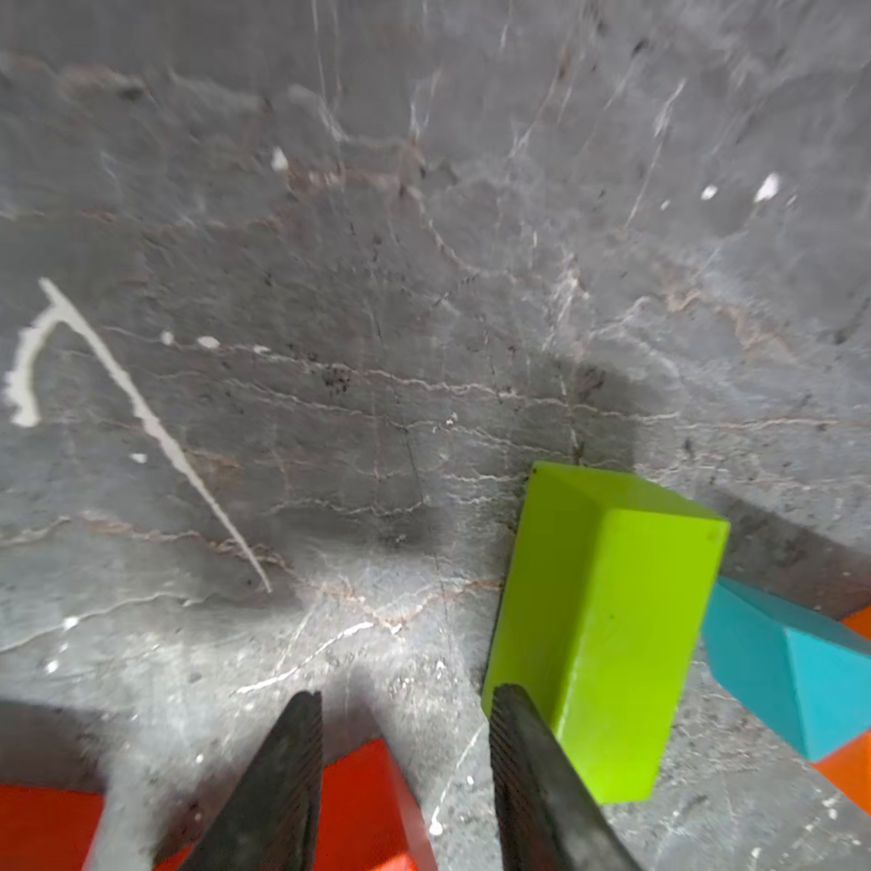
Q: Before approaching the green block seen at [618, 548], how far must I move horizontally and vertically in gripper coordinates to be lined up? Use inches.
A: 1.5 in to the right and 1.1 in up
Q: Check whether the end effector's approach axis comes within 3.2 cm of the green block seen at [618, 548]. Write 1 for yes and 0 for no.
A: 0
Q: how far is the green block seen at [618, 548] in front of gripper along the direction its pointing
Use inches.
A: 0.5 in
